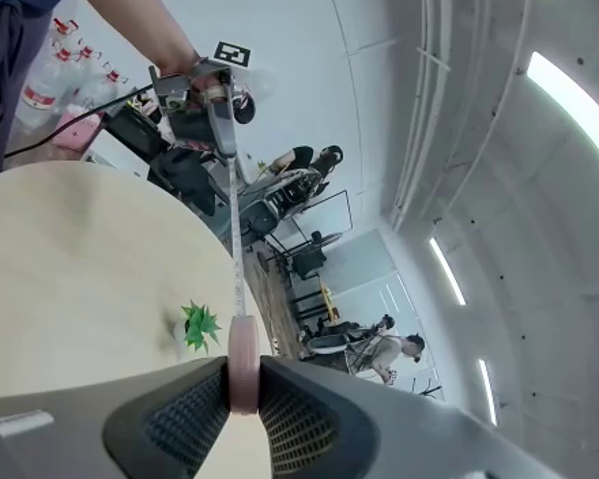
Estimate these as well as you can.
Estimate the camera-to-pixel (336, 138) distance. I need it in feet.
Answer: 8.2 feet
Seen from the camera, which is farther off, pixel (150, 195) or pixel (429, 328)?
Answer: pixel (429, 328)
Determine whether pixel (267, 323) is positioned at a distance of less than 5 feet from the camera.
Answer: no
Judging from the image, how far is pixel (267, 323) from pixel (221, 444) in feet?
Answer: 8.0 feet
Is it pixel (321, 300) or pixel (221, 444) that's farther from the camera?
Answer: pixel (321, 300)
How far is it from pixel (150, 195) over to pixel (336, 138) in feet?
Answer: 8.1 feet
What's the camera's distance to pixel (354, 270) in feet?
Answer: 15.4 feet
